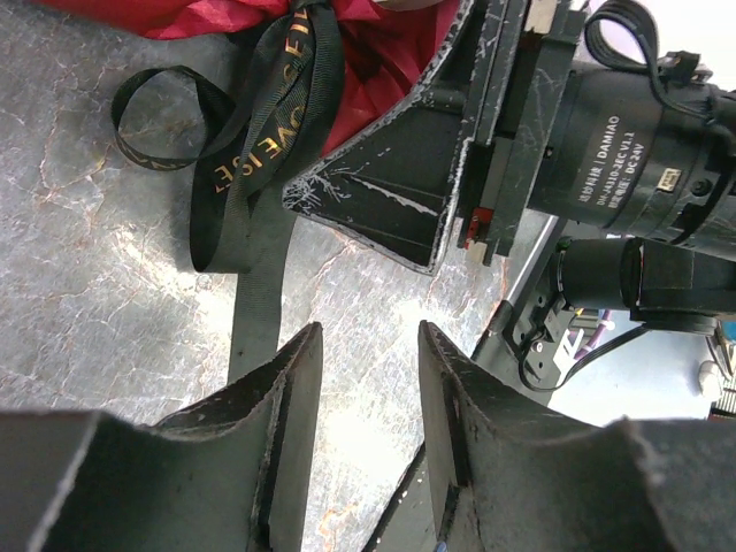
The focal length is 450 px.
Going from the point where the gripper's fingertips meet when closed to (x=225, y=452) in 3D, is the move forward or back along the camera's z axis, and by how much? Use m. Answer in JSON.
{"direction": "back", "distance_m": 0.094}

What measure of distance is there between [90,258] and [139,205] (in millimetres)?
30

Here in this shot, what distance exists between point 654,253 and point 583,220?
206 mm

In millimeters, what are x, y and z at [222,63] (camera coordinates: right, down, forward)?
(-74, -104, 217)

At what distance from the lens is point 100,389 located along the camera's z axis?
7.29 inches

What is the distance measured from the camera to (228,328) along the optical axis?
22.0 centimetres

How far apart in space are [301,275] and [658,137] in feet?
0.567

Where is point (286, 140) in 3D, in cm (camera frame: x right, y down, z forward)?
(-3.7, -5.8, 18.9)

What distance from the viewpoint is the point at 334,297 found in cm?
26.2

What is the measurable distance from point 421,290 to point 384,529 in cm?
15.7

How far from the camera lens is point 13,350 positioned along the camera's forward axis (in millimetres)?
167

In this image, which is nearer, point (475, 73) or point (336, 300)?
point (475, 73)

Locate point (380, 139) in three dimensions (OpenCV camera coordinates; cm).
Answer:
(0.2, -5.2, 16.8)

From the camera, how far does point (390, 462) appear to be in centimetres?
29.1

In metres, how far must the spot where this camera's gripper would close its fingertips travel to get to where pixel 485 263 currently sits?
0.053

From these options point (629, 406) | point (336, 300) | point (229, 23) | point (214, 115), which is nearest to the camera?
point (229, 23)

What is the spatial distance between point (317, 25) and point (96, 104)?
0.317 feet

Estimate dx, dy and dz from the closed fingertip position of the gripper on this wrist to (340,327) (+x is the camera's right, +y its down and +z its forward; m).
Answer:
(-0.018, 0.010, 0.116)

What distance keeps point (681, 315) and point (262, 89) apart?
0.315m

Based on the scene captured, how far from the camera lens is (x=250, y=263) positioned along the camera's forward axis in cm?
22.2

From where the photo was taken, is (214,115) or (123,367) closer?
(123,367)

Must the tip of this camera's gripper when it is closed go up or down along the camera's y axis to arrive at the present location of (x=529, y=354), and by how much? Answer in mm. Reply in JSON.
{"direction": "down", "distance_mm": 46}

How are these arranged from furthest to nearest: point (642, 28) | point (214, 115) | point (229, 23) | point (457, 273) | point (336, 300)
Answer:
point (457, 273)
point (336, 300)
point (214, 115)
point (229, 23)
point (642, 28)

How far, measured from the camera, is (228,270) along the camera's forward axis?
209 millimetres

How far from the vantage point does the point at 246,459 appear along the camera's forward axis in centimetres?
6.3

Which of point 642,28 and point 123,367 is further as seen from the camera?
point 123,367

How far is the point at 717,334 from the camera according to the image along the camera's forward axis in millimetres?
689
